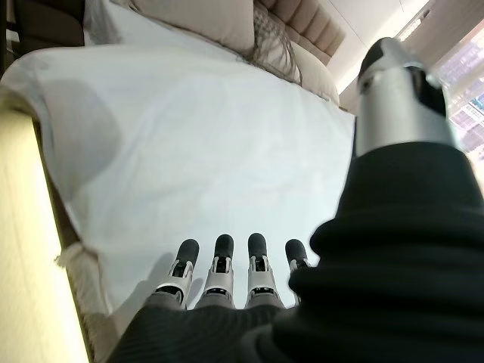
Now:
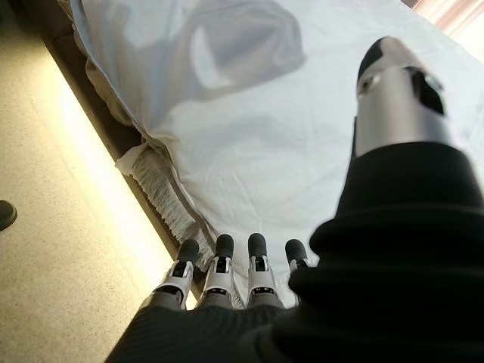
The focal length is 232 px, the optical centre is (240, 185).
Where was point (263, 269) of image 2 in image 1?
on the gripper
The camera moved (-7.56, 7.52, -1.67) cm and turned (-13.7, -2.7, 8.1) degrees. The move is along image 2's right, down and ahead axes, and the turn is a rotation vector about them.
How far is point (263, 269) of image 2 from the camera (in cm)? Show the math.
In image 1: it moves with the camera, so can't triangulate
Depth by eye ≈ 12.2 cm
